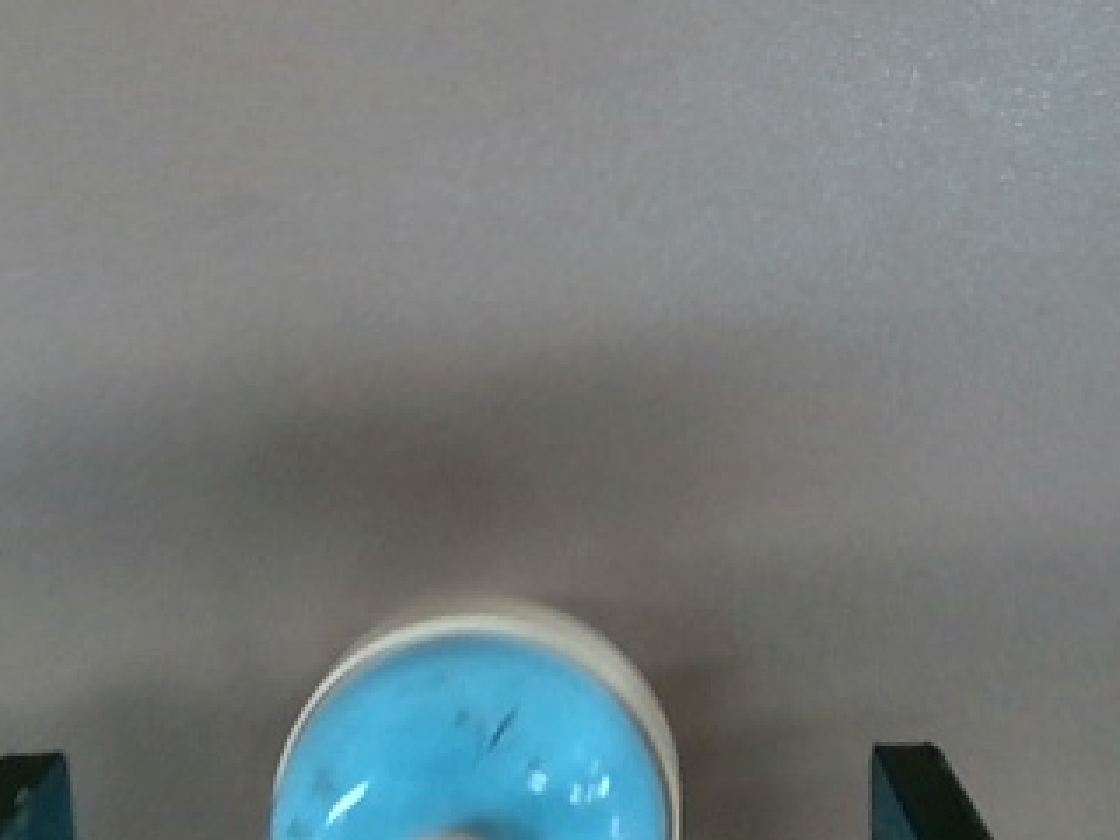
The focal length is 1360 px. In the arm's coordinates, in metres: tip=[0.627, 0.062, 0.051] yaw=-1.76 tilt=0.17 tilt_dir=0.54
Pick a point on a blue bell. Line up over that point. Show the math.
Blue bell: pixel (470, 831)
Going straight down, the gripper lands at: (497, 721)
Offset right in the picture ≈ -0.003 m
Offset up in the picture ≈ -0.013 m
Picture right, in the arm's axes = (cos(yaw), sin(yaw)) = (cos(-1.76), sin(-1.76)) = (-0.188, -0.982)
Picture up, in the arm's axes = (-sin(yaw), cos(yaw)) = (0.982, -0.188)
Move = offset right · picture right + offset up · picture up = -0.003 · (-0.188, -0.982) + (-0.013) · (0.982, -0.188) = (-0.012, 0.005) m
Target = tip + move = (0.627, 0.062) + (-0.012, 0.005) = (0.615, 0.067) m
Distance to move = √((-0.012)² + 0.005²) = 0.013 m
Lined up already (within 0.02 m)? 0.013 < 0.02, so yes
